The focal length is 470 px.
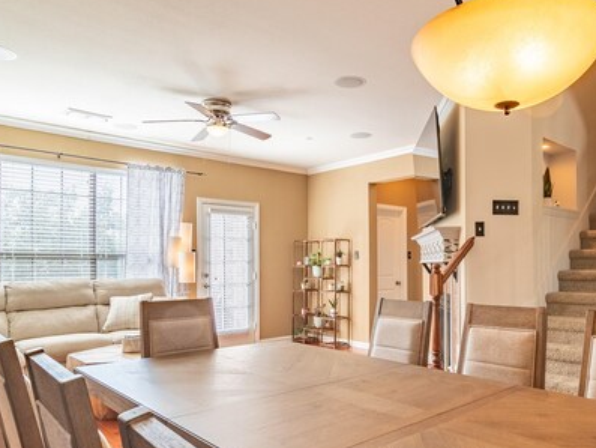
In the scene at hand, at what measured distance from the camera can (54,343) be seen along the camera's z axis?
452 cm

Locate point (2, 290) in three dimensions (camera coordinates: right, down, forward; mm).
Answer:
(-2787, 662, 4906)

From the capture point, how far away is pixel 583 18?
121 centimetres

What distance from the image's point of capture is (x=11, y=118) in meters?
5.22

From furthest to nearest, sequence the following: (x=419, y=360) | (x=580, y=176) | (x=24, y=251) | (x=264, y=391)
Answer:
1. (x=24, y=251)
2. (x=580, y=176)
3. (x=419, y=360)
4. (x=264, y=391)

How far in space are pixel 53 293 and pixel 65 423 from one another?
4787 mm

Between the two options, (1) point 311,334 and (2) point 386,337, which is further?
(1) point 311,334

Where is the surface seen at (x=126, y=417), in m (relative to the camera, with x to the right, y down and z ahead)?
(-0.20, 0.23, 0.57)

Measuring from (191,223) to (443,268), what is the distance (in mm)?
3603

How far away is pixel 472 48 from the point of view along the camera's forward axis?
1.29 metres

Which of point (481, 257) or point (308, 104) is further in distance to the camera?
point (308, 104)

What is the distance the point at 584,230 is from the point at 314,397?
13.3 ft

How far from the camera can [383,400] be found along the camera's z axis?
1392 millimetres

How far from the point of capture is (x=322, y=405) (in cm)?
138

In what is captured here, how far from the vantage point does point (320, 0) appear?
105 inches

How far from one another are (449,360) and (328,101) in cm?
244

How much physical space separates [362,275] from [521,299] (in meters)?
2.88

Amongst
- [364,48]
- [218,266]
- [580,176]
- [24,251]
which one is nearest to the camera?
[364,48]

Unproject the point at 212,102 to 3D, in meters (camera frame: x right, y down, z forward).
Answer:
(-0.71, -1.03, 4.29)

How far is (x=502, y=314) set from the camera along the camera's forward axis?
1889 millimetres

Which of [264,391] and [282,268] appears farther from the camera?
[282,268]

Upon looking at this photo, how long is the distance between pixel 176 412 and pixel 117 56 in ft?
9.48

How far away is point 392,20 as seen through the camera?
110 inches
